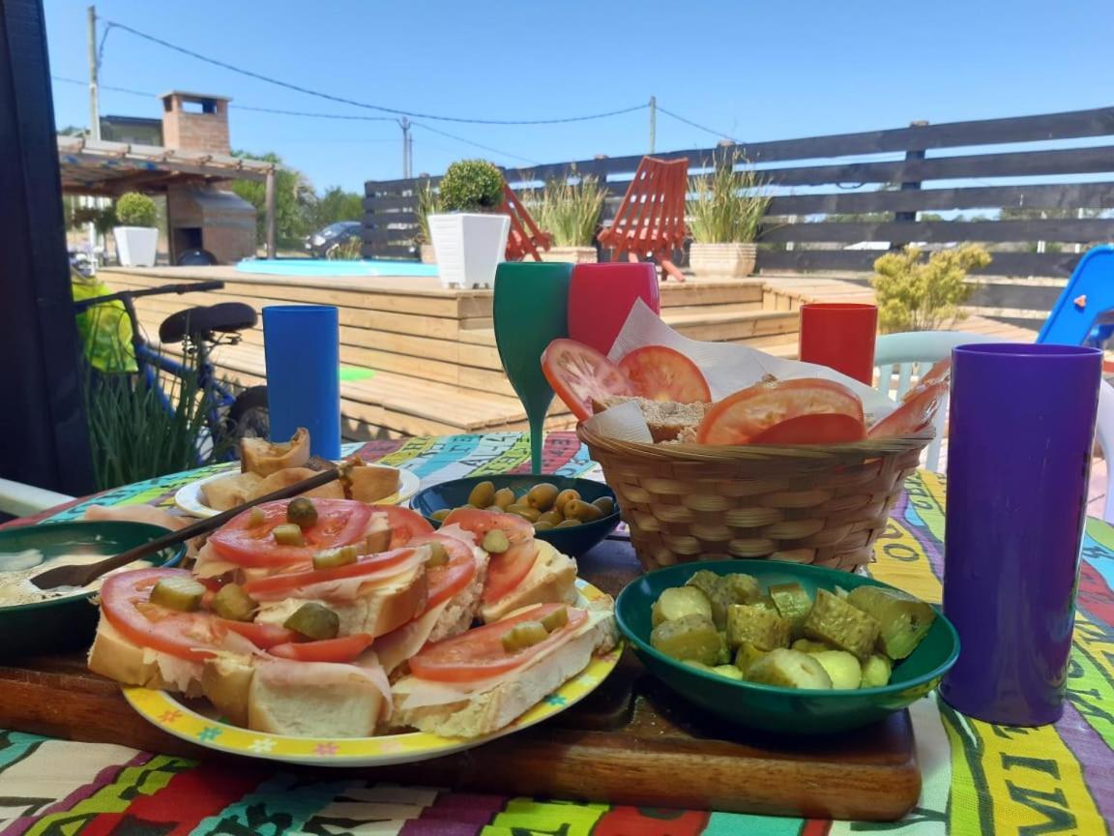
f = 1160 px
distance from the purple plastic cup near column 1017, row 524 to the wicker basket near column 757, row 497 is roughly 0.131 m
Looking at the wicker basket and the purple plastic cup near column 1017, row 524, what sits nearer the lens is the purple plastic cup.
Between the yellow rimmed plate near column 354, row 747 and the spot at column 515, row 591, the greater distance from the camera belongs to the spot at column 515, row 591.
